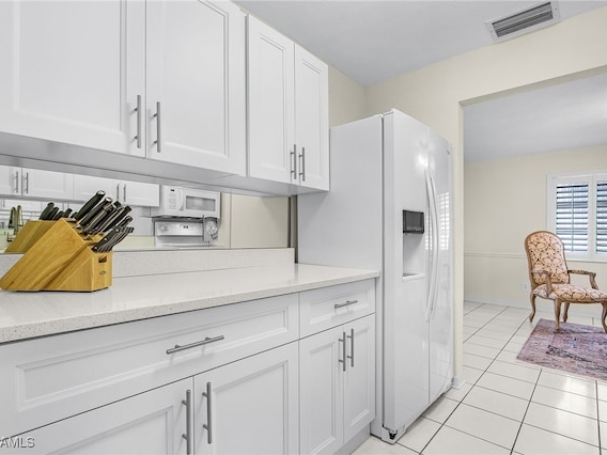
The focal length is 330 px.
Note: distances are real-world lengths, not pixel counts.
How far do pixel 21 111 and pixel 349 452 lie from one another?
1978 millimetres

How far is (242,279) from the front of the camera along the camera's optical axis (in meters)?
1.52

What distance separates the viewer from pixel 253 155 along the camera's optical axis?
1.64m

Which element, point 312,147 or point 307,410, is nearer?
point 307,410

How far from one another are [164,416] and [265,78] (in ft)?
4.95

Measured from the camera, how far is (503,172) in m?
5.48

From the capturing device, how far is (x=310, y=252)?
2221 mm

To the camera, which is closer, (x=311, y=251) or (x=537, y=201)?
(x=311, y=251)

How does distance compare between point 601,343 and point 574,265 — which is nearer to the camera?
point 601,343

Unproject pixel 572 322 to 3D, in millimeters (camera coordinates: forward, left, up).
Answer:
(4445, -3594, -1264)

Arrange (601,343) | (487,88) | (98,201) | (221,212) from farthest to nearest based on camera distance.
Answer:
(601,343) → (487,88) → (221,212) → (98,201)

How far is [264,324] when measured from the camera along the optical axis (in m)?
1.24

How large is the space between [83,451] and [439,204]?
2.11 m

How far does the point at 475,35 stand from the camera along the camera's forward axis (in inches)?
89.5

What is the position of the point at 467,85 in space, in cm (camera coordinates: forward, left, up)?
(248, -122, 106)

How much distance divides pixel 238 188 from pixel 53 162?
0.90 meters

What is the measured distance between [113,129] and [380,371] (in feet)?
5.55

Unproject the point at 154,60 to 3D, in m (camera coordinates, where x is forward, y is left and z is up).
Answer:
(1.25, 0.56, 0.63)

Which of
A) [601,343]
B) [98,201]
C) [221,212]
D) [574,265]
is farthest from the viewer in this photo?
[574,265]

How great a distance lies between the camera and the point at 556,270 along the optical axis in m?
4.40

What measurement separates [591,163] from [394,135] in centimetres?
477

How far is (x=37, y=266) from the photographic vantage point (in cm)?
104

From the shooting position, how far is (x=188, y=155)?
1.37 m
